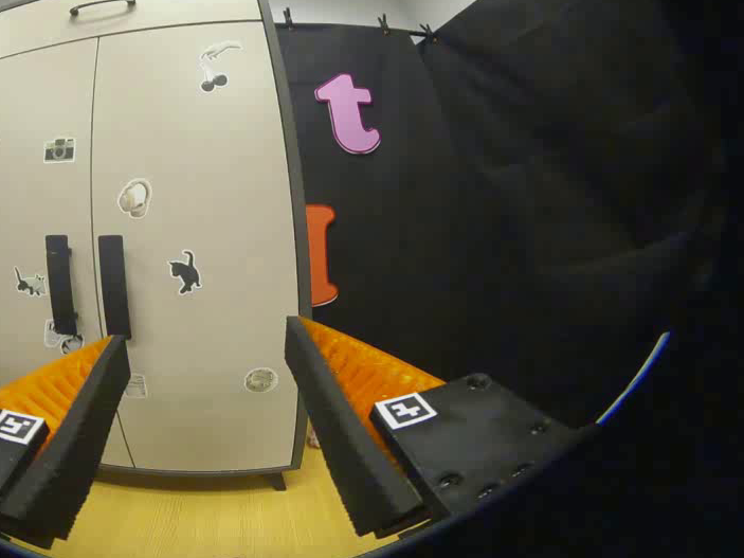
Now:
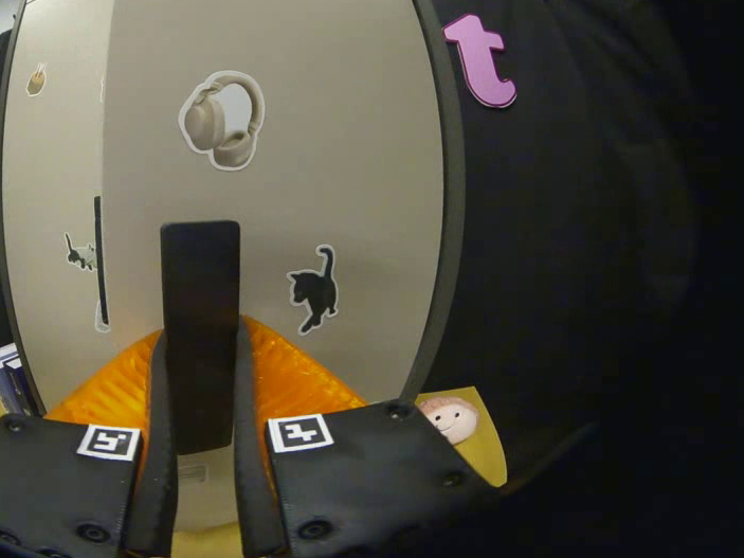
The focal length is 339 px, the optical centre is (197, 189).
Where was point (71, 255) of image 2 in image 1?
[20, 285]
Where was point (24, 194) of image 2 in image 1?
out of view
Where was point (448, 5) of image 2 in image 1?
[326, 66]
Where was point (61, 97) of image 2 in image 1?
[6, 158]
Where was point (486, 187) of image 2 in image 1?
[353, 218]
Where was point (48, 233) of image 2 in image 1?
out of view
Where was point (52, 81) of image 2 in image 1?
out of view
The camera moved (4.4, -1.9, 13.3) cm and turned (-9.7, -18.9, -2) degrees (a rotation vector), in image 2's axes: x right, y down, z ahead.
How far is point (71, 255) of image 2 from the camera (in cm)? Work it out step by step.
In image 1: (20, 285)
Lens distortion: too large to triangulate
Estimated depth ~ 38.8 cm
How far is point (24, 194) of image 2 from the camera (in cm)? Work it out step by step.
In image 1: out of view, so can't triangulate
Estimated depth ~ 41.3 cm
